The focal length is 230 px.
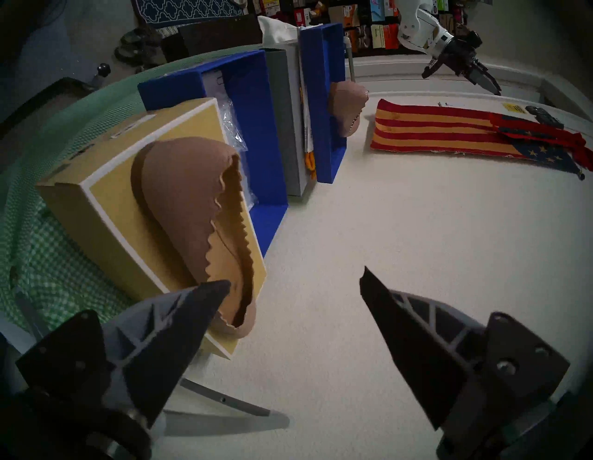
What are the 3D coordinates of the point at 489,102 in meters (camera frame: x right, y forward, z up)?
(0.904, 0.848, 0.564)

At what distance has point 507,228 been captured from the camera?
1.356 ft

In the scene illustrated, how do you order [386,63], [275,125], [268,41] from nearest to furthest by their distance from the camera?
1. [275,125]
2. [268,41]
3. [386,63]

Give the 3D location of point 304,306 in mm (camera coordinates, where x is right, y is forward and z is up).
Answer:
(21, 404, -148)

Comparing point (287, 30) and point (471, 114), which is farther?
point (471, 114)

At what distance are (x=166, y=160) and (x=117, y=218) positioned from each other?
0.049 m

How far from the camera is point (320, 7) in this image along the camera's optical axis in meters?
1.572

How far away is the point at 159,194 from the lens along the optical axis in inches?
5.54

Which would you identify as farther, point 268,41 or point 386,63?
point 386,63

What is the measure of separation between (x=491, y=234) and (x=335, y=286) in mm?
350

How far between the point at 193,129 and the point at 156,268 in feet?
0.392

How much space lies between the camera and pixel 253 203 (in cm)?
50.5

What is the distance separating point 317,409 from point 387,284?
235 millimetres

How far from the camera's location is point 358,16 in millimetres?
1481

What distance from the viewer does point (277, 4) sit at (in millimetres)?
1591

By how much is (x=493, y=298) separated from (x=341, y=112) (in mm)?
428

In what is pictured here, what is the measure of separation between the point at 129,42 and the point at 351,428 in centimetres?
162.8

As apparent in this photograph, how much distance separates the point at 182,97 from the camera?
0.219m

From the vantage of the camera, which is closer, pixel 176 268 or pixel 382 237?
pixel 176 268

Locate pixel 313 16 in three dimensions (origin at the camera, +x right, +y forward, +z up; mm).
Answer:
(167, 1641, 1758)

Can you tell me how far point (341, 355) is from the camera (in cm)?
33.4

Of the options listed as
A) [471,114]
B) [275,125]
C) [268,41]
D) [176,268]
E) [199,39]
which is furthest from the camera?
[199,39]

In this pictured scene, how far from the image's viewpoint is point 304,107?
41.2 centimetres
